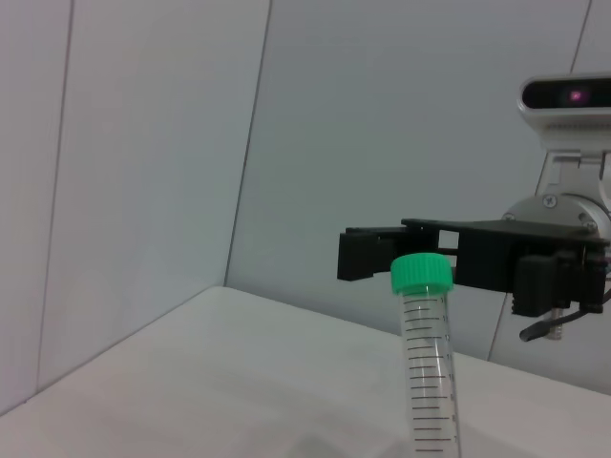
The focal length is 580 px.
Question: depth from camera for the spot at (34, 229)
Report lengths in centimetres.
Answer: Roughly 44.1cm

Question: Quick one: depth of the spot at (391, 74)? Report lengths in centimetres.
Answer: Roughly 74.8cm

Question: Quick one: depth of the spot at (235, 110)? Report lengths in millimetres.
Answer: Roughly 738mm

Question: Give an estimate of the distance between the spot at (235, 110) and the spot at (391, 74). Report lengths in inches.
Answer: Roughly 8.1in

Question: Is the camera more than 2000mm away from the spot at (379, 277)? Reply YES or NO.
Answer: NO

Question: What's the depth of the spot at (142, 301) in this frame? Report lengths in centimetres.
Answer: Roughly 63.3cm

